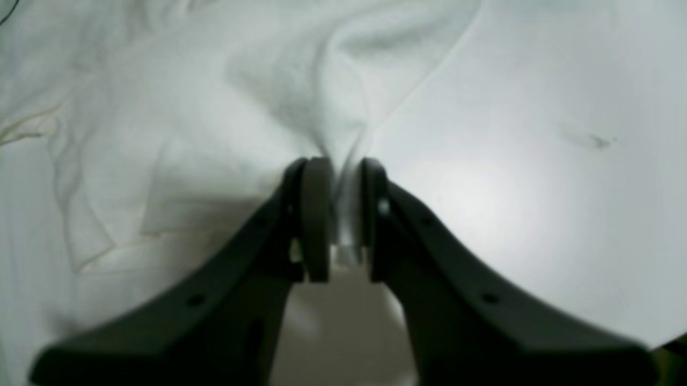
Seen from the camera, pixel (476,195) lies at a depth of 16.1 cm.
From pixel (145,326) to pixel (517,79) it is 19.3 cm.
The camera sees pixel (476,153) at a depth of 16.1 cm.
In camera coordinates, pixel (517,79) has a depth of 16.3 cm.
The camera is separated from pixel (145,326) by 5.0 cm.
Relative to the camera, pixel (482,190) sits at a depth of 16.1 cm.
By my estimate, pixel (520,114) is 16.2 cm from the camera.
Pixel (682,49) is at a depth of 15.5 cm.
